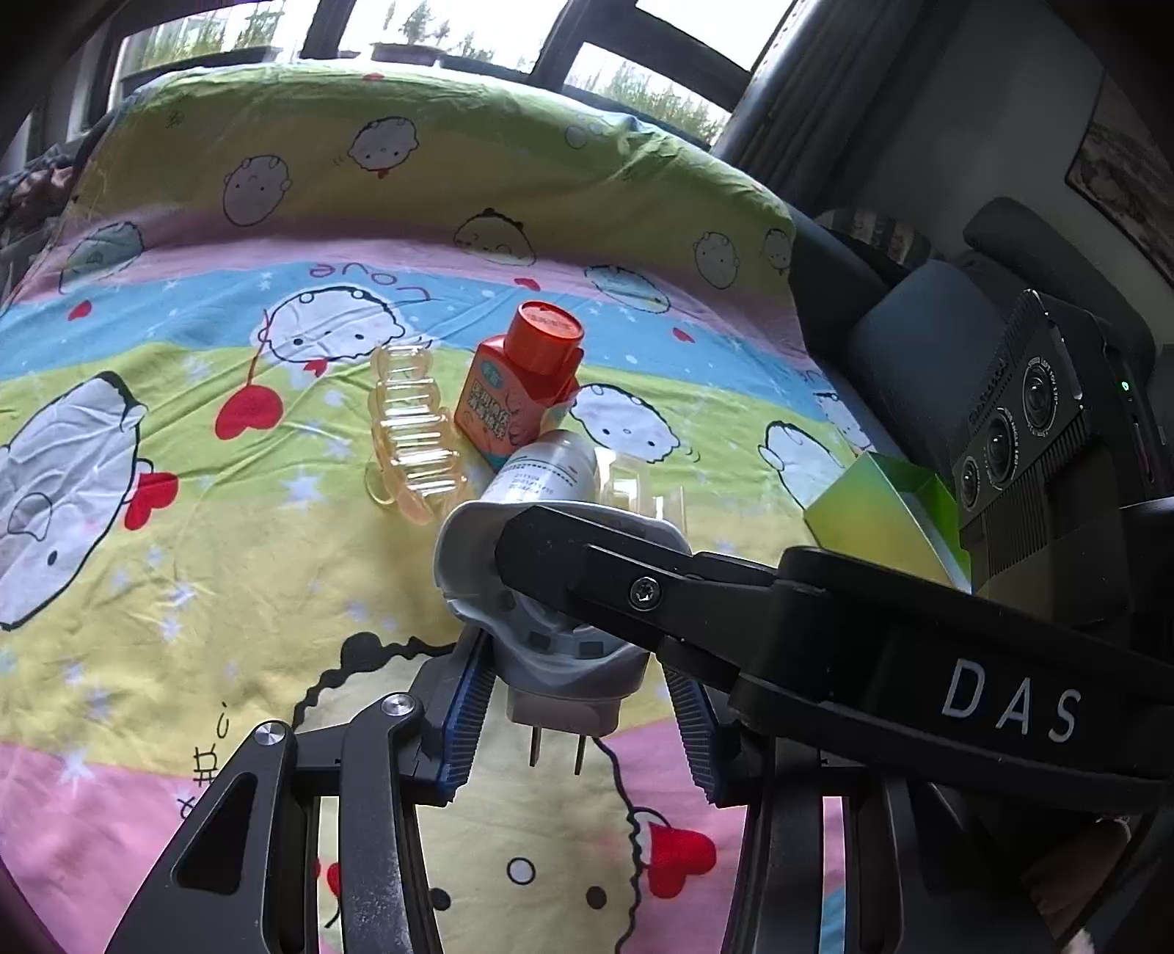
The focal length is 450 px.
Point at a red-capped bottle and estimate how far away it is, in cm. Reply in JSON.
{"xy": [519, 379], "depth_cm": 19.9}
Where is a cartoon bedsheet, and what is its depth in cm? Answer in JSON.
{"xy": [202, 568], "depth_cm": 13.8}
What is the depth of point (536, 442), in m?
0.206
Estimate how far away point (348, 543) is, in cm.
17.4
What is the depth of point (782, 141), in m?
0.805
